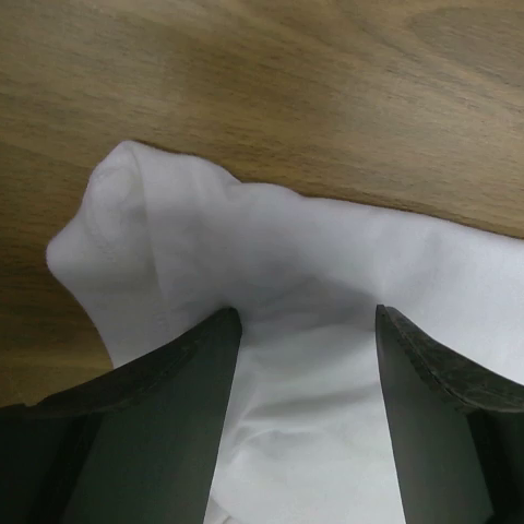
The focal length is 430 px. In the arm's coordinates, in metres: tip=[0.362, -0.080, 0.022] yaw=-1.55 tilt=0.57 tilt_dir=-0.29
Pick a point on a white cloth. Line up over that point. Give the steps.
White cloth: at (169, 240)
Going straight down, the gripper lands at: (303, 310)
Gap right in the image ≈ -0.041 m
Gap up in the image ≈ 0.029 m
Image right, in the arm's axes = (cos(yaw), sin(yaw)) = (cos(-1.55), sin(-1.55)) = (0.021, -1.000)
Image up, in the arm's axes = (-sin(yaw), cos(yaw)) = (1.000, 0.021)
Move = gap right × image right + gap up × image up = -0.041 × (0.021, -1.000) + 0.029 × (1.000, 0.021) = (0.028, 0.042) m
Target = tip + move = (0.362, -0.080) + (0.028, 0.042) = (0.390, -0.038) m
Distance to move = √(0.028² + 0.042²) = 0.050 m
Lined up before the move (within 0.02 m)? 0.050 ≥ 0.02, so no
